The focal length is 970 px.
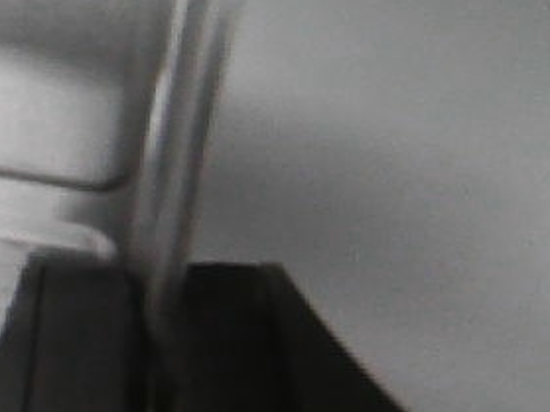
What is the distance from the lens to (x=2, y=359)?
0.093 m

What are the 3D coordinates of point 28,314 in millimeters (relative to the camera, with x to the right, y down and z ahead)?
(-25, 11, 99)

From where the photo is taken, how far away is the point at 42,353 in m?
0.093

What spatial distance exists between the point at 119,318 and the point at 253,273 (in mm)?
17

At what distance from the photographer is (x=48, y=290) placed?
10.3 centimetres

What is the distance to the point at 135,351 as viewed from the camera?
0.097 m

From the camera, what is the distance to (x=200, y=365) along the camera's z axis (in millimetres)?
94

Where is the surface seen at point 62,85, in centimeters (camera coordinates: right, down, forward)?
(-2.7, -1.5, 12.1)

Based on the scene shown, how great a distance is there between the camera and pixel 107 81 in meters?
0.121

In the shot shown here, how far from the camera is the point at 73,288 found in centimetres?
10.3

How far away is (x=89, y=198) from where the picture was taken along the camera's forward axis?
0.127 metres

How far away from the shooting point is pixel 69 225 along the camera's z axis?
126 millimetres

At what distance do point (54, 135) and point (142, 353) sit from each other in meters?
0.035

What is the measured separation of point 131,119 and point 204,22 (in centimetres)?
1.7

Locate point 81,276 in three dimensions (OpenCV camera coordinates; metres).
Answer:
(-0.021, 0.008, 0.106)
